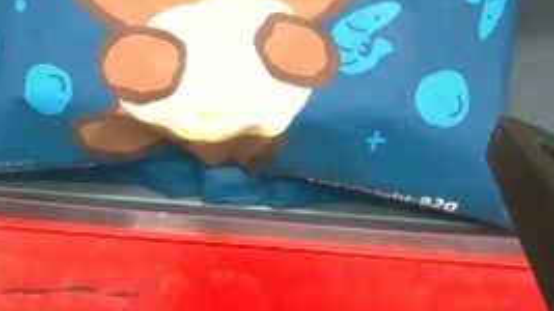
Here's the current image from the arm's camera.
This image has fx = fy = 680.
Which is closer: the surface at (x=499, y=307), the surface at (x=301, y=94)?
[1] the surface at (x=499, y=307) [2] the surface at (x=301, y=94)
[2]
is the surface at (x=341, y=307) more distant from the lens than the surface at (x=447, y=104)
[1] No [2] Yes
[2]
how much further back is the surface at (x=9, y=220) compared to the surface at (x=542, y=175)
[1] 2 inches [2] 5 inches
[2]
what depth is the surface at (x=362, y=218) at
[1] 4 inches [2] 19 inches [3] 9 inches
[3]
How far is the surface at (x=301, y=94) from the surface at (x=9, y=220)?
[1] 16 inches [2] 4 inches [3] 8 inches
[2]
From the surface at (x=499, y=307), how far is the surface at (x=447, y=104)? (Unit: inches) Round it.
3 inches.
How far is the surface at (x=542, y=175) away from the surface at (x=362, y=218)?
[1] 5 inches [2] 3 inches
[1]
